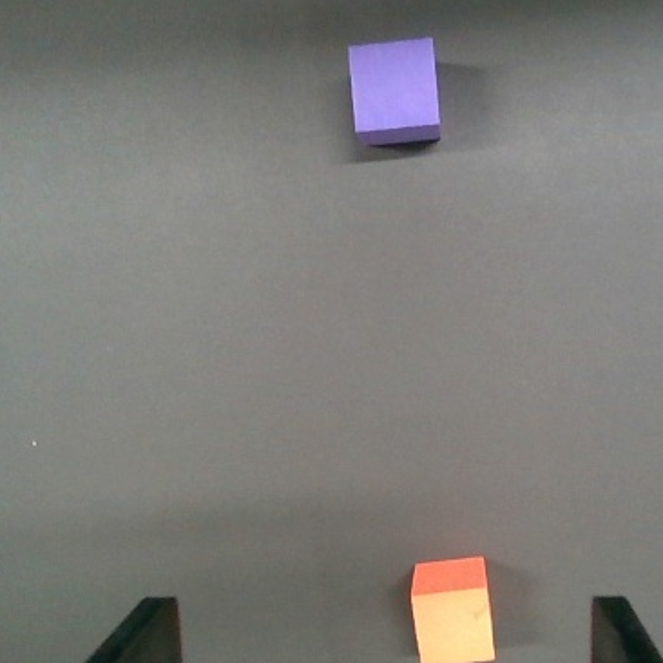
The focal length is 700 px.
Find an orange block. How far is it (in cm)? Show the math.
Location: (451, 589)
Edges: (413, 616), (490, 607)
Size in the image = √((490 − 413)² + (616 − 607)²) = 78 px
Actual size ≈ 6.2 cm
Depth = focal length × actual size ÷ size in the image = 700 × 6.2 ÷ 78 = 55.6 cm
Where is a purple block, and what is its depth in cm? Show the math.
Location: (390, 73)
Edges: (351, 96), (436, 88)
Size in the image = √((436 − 351)² + (96 − 88)²) = 85 px
Actual size ≈ 6.1 cm
Depth = focal length × actual size ÷ size in the image = 700 × 6.1 ÷ 85 = 50.2 cm
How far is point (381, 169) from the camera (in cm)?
56.4
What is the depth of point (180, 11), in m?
0.55
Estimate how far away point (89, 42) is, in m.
0.56
